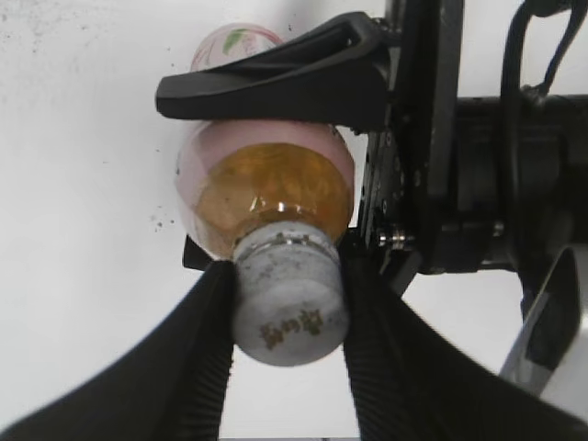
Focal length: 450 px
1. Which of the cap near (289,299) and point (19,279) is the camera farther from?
point (19,279)
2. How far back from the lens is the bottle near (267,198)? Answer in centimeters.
12.6 cm
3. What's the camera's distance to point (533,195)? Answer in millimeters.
129 mm
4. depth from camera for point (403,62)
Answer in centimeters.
13.1 cm
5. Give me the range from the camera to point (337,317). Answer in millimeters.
104 mm
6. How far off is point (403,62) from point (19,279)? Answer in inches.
12.6 in
